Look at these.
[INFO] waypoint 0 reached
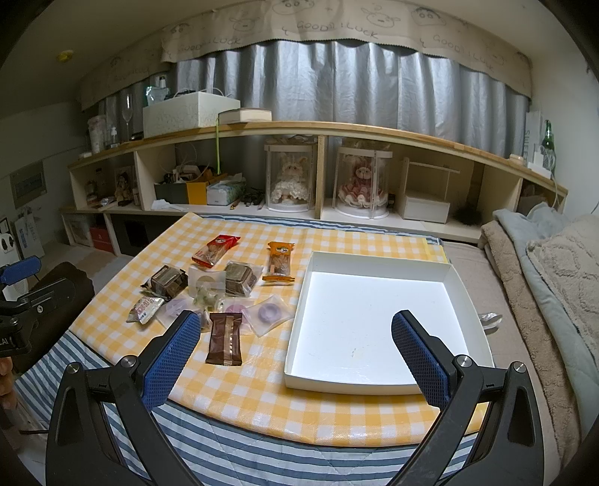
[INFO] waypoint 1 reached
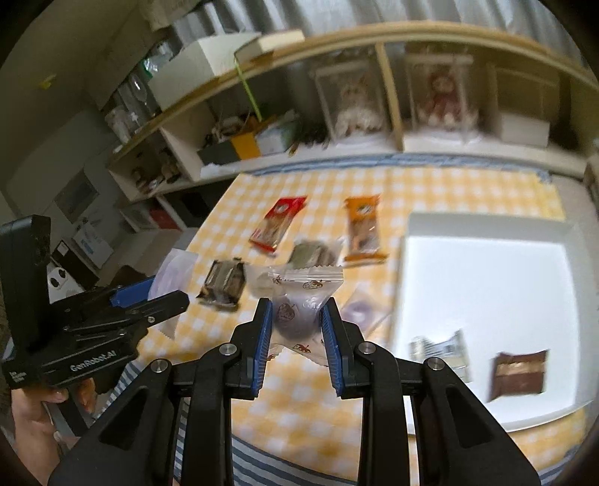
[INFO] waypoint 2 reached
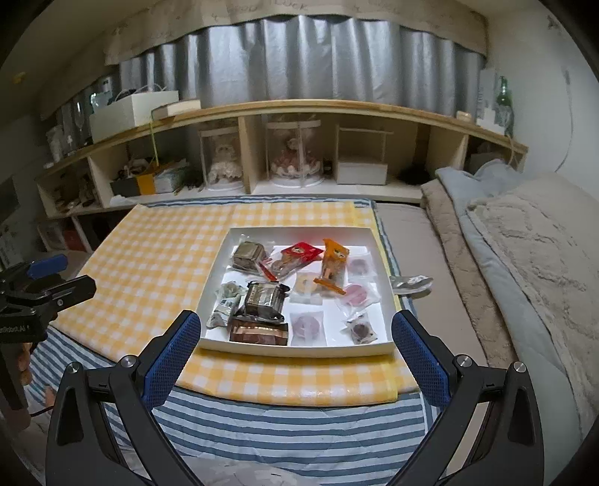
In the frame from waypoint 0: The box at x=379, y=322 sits 36.5 centimeters from the camera.
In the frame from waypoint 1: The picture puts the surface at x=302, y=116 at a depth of 71.3 centimeters.
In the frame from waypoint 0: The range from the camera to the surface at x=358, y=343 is 33.1 centimeters.
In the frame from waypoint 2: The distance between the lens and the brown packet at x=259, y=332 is 34.3 centimeters.
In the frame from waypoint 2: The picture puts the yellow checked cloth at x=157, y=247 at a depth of 51.4 centimeters.
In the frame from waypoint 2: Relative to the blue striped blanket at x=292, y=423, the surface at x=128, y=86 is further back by 44.3 centimeters.
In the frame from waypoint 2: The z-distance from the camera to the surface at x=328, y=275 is 41.2 centimeters.
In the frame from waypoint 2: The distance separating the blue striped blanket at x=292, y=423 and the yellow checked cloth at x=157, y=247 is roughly 49.8 centimeters.
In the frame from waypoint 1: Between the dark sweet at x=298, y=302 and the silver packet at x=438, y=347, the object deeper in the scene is the silver packet.
